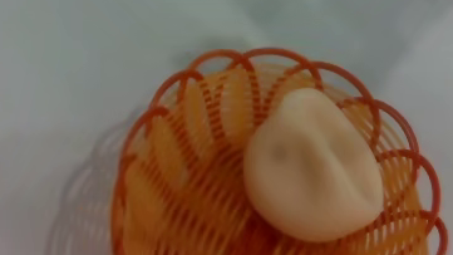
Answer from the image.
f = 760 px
Please work out how wide the pastry is. Give it in millimeters. (Use can't see it if it's out of view.)

approx. 59 millimetres

Find the basket and give the pixel. (Use can't see it if it's out of view.)

(176,229)

